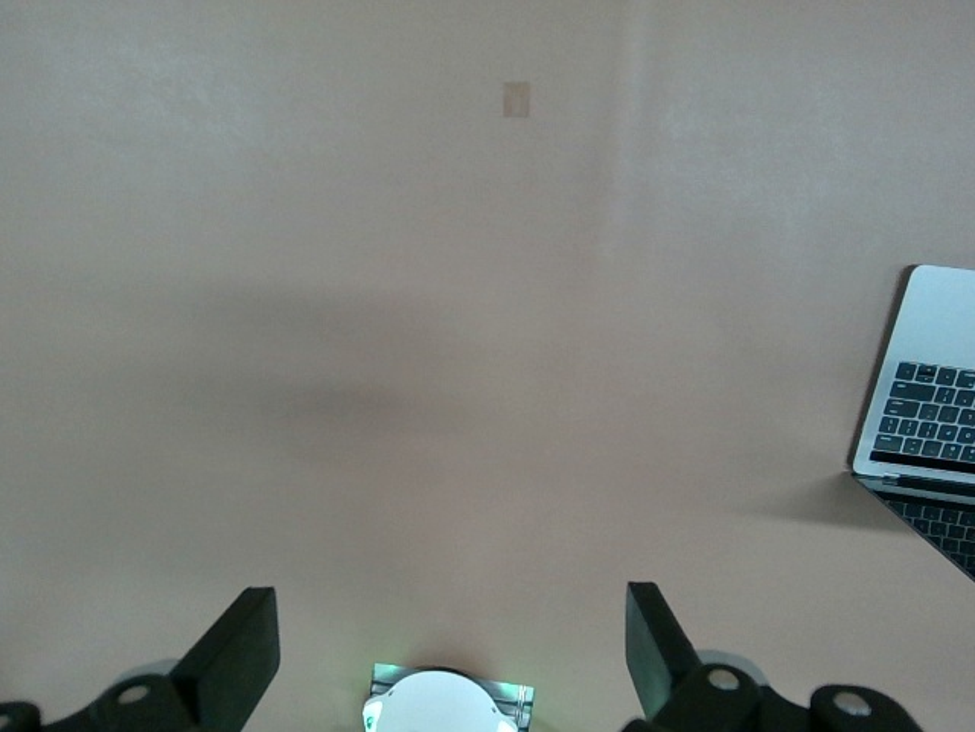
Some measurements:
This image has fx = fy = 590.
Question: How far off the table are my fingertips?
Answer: About 43.6 cm.

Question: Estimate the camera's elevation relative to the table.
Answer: About 57.7 cm.

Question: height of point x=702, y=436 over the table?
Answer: About 0.0 cm.

